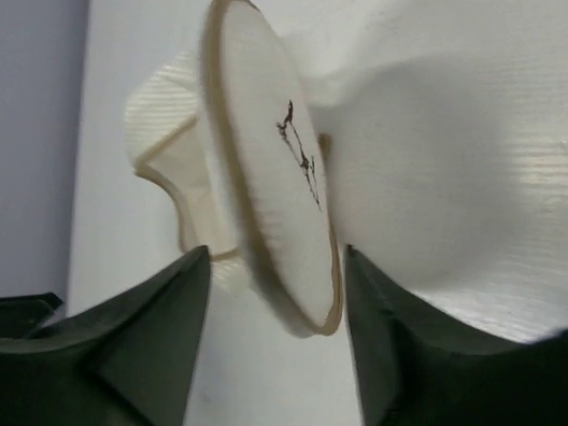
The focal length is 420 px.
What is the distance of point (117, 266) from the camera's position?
53.7cm

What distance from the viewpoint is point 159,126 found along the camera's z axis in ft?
0.968

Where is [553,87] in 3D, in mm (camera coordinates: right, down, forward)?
(124, -58, 190)

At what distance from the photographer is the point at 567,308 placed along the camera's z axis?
18.3cm

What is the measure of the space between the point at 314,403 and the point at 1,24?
0.673 metres

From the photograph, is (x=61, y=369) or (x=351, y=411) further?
(x=351, y=411)

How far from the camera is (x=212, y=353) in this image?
1.239 feet

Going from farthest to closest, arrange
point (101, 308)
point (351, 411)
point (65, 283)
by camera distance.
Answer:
1. point (65, 283)
2. point (351, 411)
3. point (101, 308)

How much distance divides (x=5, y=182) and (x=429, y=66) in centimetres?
63.3

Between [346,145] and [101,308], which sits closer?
[101,308]

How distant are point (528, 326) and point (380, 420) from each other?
13.8 centimetres

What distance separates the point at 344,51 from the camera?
281mm

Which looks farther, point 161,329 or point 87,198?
point 87,198

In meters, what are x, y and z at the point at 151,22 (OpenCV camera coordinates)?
(-0.158, -0.227, 0.499)

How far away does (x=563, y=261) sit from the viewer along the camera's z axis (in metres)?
0.185

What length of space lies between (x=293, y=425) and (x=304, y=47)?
27.3cm

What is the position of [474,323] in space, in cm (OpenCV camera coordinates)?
(9.6, 5.6, 21.2)

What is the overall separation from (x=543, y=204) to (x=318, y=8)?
0.666 ft

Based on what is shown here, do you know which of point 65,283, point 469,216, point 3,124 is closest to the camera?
point 469,216

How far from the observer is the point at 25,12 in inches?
24.74

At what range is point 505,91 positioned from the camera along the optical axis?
0.205m

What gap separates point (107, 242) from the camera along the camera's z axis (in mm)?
564
